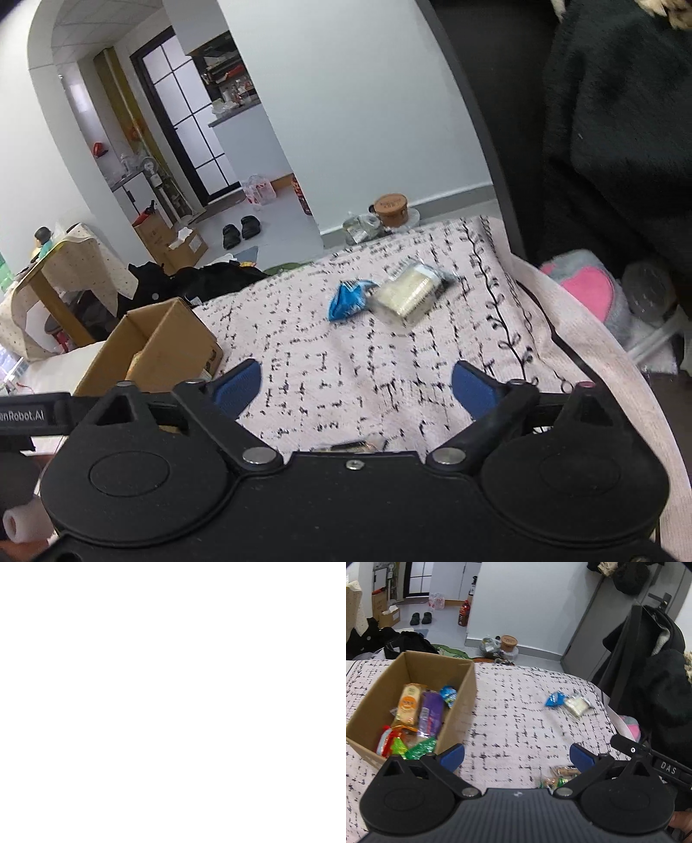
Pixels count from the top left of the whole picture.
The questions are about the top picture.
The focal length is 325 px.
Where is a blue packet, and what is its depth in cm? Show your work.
Location: (349, 298)
Opposite edges: (342, 320), (360, 279)
Size in the image = √((360 − 342)² + (320 − 279)²) = 45 px
Physical size ≈ 4.8 cm
Distance = focal length × physical size / size in the image = 325 × 4.8 / 45 = 34.7 cm
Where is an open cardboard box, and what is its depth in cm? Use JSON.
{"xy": [173, 341], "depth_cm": 33.0}
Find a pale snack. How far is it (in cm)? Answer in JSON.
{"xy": [409, 293], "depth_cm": 32.2}
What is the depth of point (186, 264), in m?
1.95
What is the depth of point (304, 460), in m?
0.06
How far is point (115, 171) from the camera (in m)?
2.36
